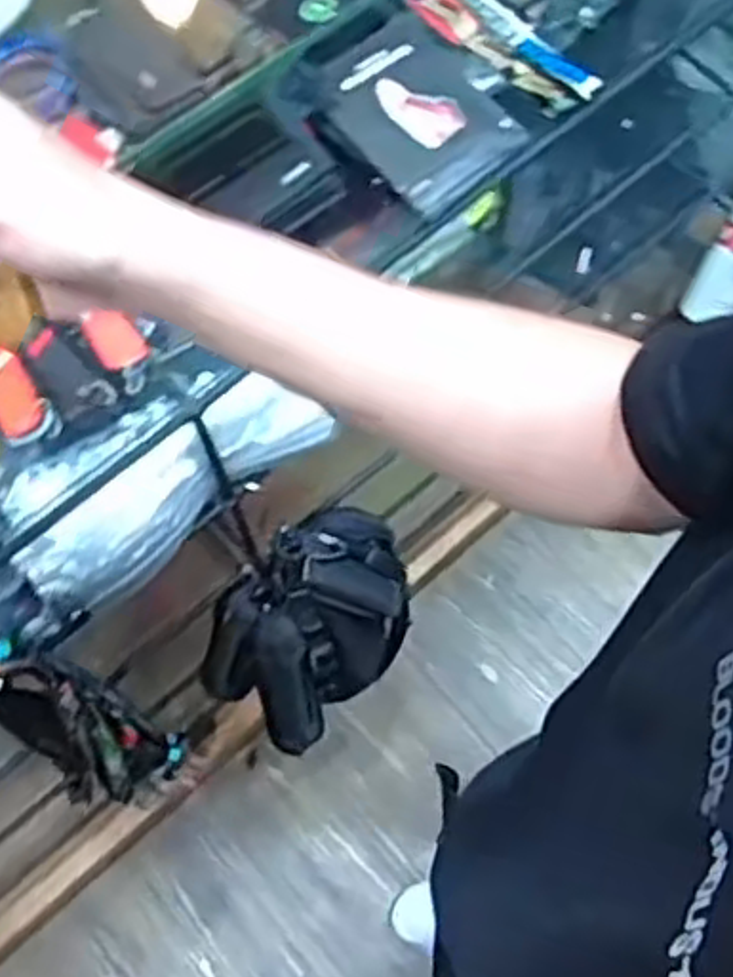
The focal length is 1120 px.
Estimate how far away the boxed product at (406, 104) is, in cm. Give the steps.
Edge pixels: (350, 45), (466, 194)
Real size: about 14.8 cm
Size in pixels = sqrt((466 - 350)^2 + (194 - 45)^2) = 189 px
Depth = focal length * real size / size in pixels = 1120 * 14.8 / 189 = 87.7 cm
